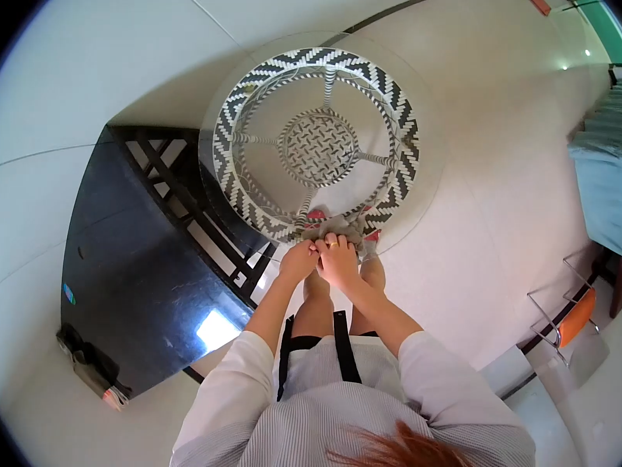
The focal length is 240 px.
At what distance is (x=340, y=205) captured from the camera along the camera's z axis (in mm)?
1110

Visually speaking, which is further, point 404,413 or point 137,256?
point 137,256

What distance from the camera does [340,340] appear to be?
0.486m

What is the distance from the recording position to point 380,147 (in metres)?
0.932

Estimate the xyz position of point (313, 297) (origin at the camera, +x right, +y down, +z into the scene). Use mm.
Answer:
(5, 199, 728)

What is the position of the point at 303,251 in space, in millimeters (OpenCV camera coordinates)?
(-17, 37, 498)

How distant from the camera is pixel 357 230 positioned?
53.7 cm

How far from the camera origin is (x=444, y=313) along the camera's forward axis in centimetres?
128.2

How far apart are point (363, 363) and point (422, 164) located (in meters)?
0.933

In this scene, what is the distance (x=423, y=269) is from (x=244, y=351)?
3.653 feet

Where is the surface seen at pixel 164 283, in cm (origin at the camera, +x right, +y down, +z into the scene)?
(-35.2, 11.5, 48.6)

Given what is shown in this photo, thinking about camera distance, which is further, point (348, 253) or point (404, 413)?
point (348, 253)

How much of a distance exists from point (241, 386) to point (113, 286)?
588 millimetres

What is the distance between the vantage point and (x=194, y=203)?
0.537 meters

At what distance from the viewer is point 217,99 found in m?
0.474

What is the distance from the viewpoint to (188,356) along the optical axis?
562 mm

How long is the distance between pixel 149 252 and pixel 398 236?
3.281 feet

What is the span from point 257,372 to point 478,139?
1.281 m

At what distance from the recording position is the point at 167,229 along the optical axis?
0.423m

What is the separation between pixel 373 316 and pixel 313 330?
0.225 meters
